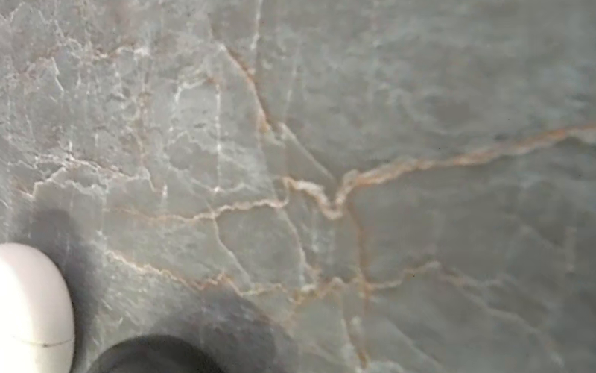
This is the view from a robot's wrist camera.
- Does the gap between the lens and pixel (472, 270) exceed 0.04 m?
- Yes.
